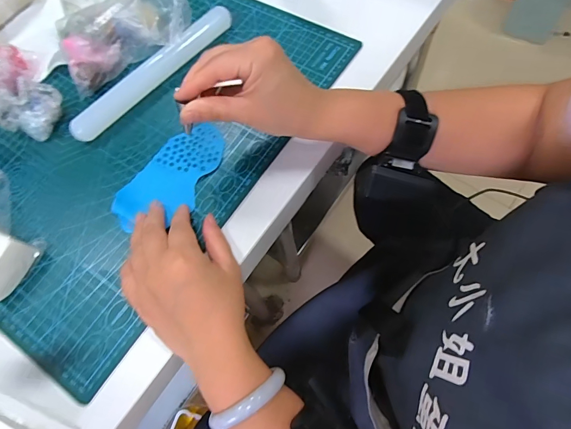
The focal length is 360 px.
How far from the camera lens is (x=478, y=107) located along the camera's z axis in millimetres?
318

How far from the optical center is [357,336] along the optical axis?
46.4 cm

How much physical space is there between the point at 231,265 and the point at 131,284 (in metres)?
0.082

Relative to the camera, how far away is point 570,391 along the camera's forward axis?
0.165 m

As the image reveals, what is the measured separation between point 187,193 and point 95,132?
131 millimetres

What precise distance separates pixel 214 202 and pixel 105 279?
0.120m

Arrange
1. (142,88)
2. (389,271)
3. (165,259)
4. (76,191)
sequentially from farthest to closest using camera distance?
(389,271) → (142,88) → (76,191) → (165,259)

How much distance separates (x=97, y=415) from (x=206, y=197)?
0.203 metres

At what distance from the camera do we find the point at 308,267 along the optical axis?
121.1 centimetres

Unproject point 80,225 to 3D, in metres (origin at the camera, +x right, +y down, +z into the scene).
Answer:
(-0.199, 0.011, 0.356)

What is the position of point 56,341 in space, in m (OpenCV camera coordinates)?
(-0.195, 0.109, 0.310)

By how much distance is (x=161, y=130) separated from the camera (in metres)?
0.392

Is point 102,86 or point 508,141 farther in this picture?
point 102,86

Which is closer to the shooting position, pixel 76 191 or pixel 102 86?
pixel 76 191

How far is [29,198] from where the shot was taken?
1.228 ft

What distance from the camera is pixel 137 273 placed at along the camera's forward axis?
0.959 feet

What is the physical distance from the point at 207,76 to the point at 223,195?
109 mm

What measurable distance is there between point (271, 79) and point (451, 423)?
27.0cm

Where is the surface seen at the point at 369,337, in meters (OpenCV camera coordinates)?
(0.102, 0.150, 0.430)

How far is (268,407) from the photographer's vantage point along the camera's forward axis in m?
0.260

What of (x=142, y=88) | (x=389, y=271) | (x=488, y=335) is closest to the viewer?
(x=488, y=335)

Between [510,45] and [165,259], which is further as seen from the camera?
[510,45]

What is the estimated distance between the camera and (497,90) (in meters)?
0.329
